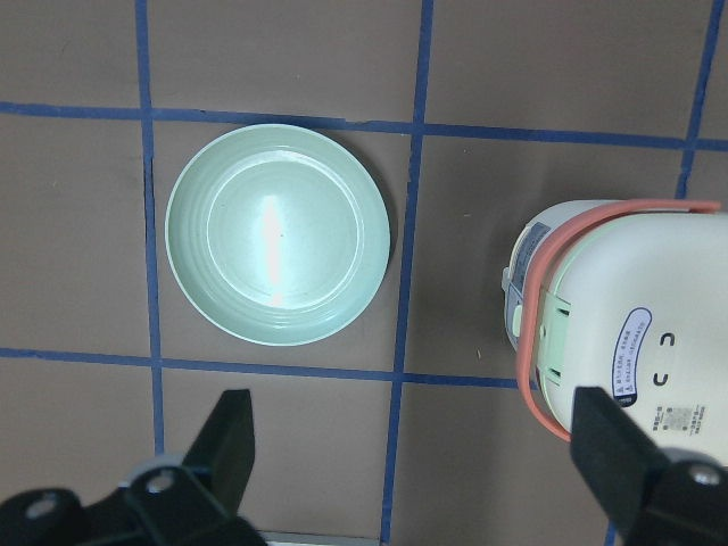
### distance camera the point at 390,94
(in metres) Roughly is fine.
0.46

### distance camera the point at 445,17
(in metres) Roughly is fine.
0.45

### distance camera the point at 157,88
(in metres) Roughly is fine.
0.47

